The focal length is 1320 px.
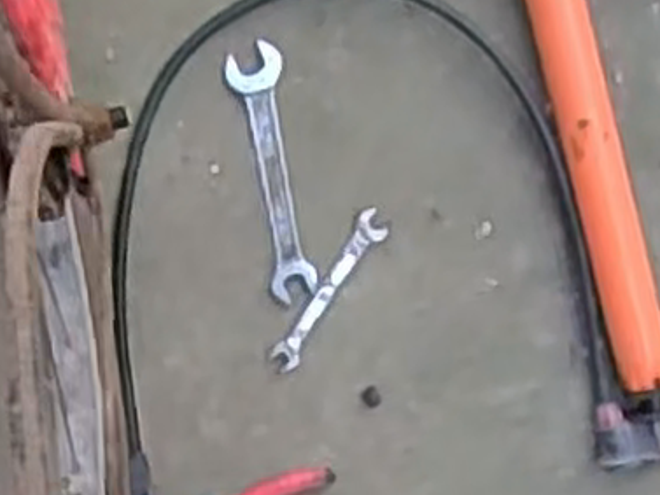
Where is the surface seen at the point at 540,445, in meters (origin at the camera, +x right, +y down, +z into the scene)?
(0.136, 0.128, 0.855)

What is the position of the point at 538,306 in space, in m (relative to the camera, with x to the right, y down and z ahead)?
(0.133, 0.038, 0.848)

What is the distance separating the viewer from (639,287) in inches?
32.62

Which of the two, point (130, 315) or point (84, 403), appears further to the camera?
point (130, 315)

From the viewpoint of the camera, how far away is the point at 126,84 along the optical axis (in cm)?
78.9

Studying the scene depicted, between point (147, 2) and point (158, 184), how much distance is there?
0.108 m

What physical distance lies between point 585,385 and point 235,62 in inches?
11.99

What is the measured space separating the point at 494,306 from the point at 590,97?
14.3 centimetres

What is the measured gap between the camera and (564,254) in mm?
841

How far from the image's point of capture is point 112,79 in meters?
0.787

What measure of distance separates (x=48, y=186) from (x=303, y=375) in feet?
1.026

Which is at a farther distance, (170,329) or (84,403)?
(170,329)

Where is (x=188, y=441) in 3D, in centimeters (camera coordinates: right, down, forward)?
(-8.8, 12.1, 81.1)

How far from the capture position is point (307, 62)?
80.9 centimetres

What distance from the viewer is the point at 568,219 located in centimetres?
83.4

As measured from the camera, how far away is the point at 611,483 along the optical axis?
2.822 ft

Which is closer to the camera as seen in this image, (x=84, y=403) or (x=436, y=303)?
(x=84, y=403)

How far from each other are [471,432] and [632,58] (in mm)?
257

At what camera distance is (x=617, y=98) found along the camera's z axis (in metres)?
0.843

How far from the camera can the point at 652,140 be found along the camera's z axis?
2.798ft

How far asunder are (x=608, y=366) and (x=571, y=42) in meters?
0.206
